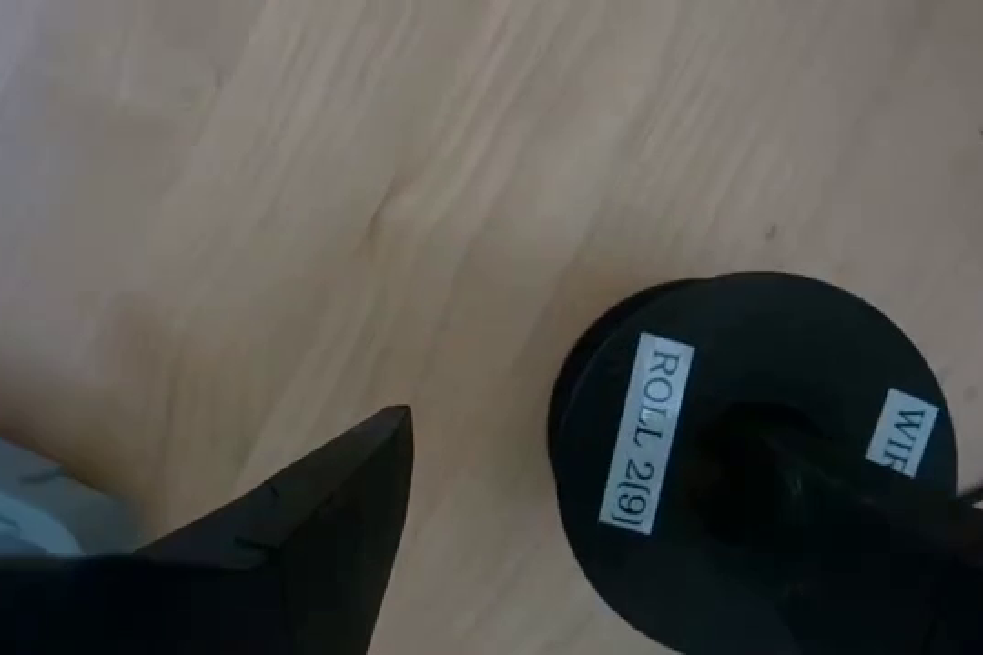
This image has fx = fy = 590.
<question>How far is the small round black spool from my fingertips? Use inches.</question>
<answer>1.7 inches.</answer>
